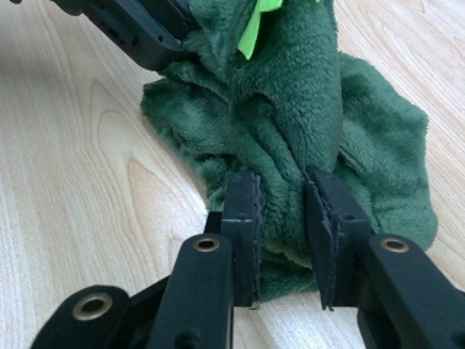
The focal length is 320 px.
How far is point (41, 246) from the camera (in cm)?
15.6
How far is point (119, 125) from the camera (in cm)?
19.7
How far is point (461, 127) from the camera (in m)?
0.216
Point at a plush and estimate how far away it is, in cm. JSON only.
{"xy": [273, 106], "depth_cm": 11.0}
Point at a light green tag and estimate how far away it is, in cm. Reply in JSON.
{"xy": [253, 26], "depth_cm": 10.4}
